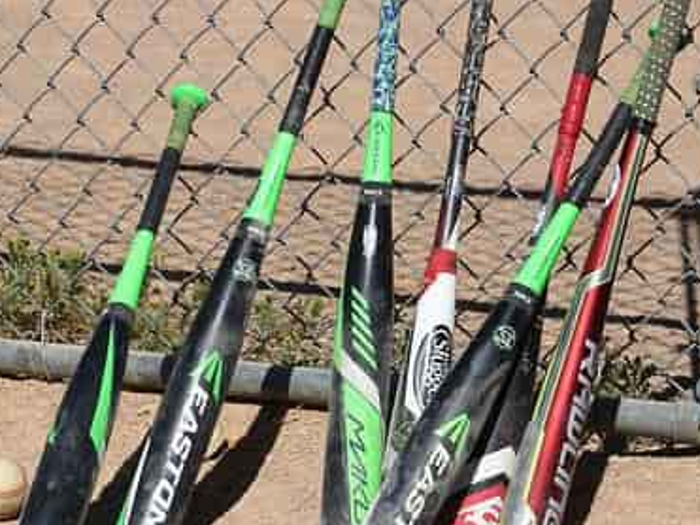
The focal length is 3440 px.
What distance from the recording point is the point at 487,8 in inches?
257

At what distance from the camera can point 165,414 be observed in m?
6.38

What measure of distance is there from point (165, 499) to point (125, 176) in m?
3.85

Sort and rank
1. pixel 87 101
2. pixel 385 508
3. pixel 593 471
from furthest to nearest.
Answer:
pixel 87 101 → pixel 593 471 → pixel 385 508

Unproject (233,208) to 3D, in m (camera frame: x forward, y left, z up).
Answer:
(9.61, 0.33, 0.15)

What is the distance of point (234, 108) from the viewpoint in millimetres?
10935

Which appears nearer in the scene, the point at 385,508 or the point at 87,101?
the point at 385,508

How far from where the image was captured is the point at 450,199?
21.3 ft

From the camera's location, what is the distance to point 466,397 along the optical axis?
608 centimetres

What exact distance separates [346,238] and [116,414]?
2.43 m

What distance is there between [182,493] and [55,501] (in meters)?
0.29

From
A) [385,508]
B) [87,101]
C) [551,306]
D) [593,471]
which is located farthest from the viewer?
[87,101]

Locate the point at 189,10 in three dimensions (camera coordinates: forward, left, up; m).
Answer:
(12.71, 0.59, 0.93)

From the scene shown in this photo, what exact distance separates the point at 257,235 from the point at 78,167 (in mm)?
3751

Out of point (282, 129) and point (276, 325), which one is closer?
point (282, 129)

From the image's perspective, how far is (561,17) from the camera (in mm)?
12306

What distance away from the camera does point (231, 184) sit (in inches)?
389

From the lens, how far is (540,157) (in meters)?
10.2

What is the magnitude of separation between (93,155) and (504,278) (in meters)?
1.95

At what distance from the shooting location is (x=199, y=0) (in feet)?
39.1

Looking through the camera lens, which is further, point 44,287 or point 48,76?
point 48,76

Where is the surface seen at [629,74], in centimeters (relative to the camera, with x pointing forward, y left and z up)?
(1141, -92, 62)

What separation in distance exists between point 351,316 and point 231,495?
59 centimetres
